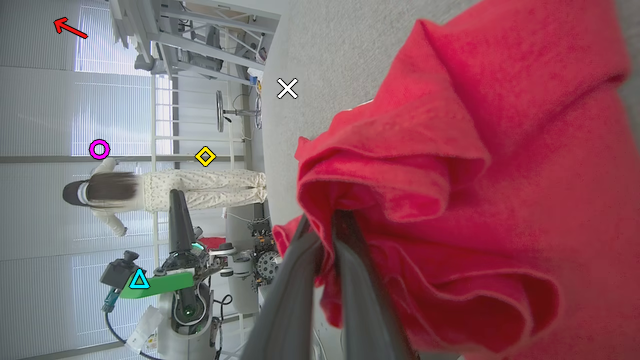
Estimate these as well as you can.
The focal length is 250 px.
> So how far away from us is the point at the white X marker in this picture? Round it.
Roughly 0.4m
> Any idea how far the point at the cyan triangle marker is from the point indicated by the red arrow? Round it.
Roughly 3.7m
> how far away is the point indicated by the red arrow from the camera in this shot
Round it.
Roughly 2.4m
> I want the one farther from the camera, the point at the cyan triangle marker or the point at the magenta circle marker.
The point at the magenta circle marker
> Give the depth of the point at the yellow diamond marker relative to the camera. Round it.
Roughly 3.0m
